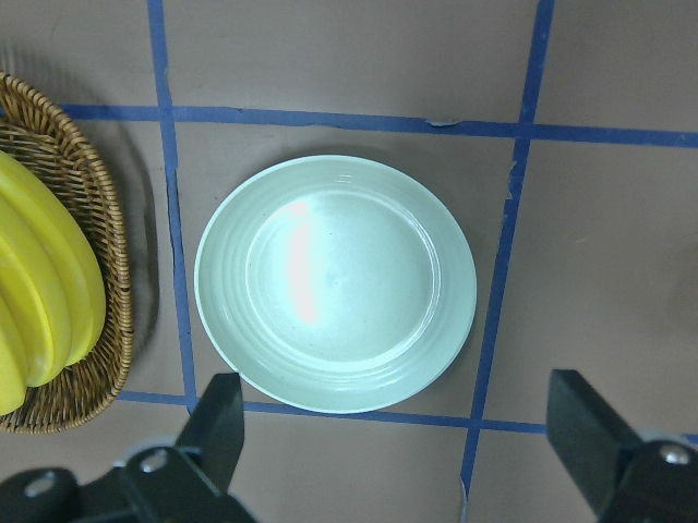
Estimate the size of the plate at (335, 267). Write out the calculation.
Physical span ~ 19.6 cm
Edge pixels: (194, 284), (474, 284)
Span in the image = 474 - 194 = 280 px
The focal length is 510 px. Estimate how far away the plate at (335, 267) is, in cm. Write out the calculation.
Depth = focal length * physical span / span in the image = 510 * 19.6 / 280 = 35.7 cm
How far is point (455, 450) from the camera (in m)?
0.43
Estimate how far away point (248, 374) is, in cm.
38.4
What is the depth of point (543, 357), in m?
0.39
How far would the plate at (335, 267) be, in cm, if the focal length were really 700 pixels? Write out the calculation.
Depth = focal length * physical span / span in the image = 700 * 19.6 / 280 = 49.0 cm
